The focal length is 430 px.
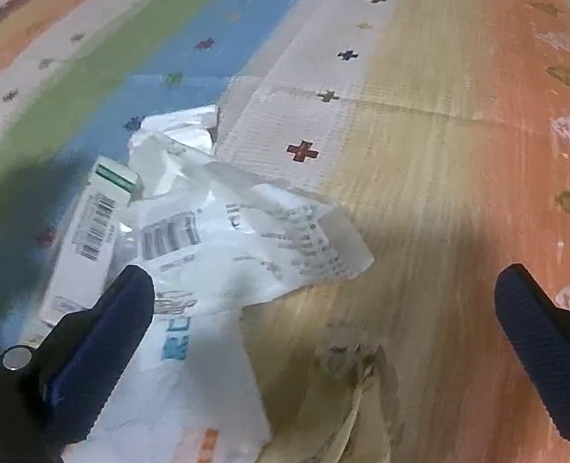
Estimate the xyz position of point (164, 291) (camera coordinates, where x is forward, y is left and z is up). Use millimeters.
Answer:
(203, 58, -30)

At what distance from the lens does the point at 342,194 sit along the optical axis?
0.844ft

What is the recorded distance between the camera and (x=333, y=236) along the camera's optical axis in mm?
174

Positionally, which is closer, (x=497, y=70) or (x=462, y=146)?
(x=462, y=146)

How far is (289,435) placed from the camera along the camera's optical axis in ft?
0.594

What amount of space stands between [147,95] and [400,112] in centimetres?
21.2

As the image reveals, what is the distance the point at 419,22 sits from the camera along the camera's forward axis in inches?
14.25

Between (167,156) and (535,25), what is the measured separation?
38.0 cm

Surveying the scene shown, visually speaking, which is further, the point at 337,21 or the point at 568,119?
the point at 337,21

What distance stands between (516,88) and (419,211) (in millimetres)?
152

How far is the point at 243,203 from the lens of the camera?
19.1 cm

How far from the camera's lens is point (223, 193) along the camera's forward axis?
196mm

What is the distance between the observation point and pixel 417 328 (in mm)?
205

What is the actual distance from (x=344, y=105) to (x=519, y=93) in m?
0.141

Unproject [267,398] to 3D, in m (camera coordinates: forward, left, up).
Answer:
(0.193, 0.009, -0.079)

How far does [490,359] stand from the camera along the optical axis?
0.618ft

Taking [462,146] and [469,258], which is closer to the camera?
[469,258]
